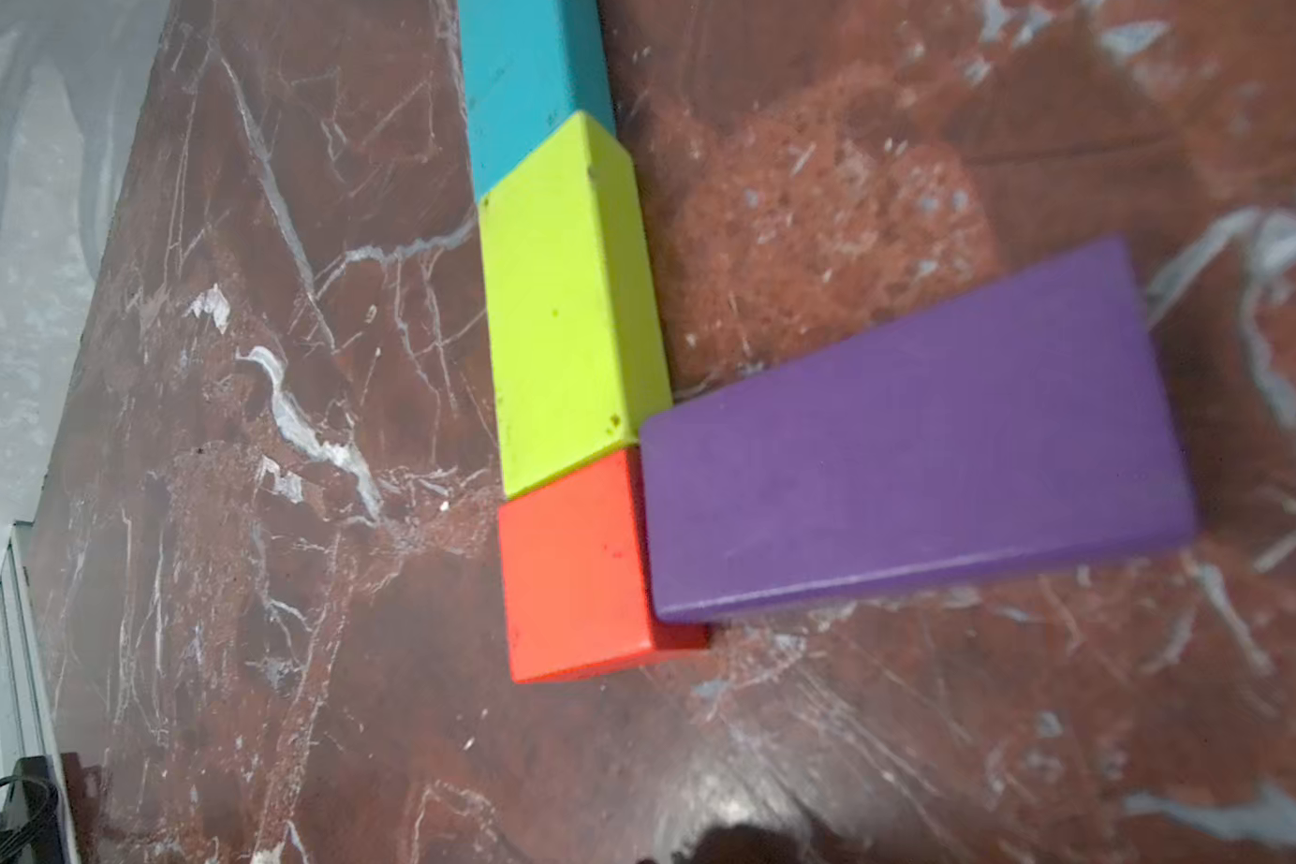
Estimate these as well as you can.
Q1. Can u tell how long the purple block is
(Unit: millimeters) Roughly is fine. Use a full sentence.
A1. In the real world, the longest dimension of the purple block is about 59mm.

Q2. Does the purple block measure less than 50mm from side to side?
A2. Yes

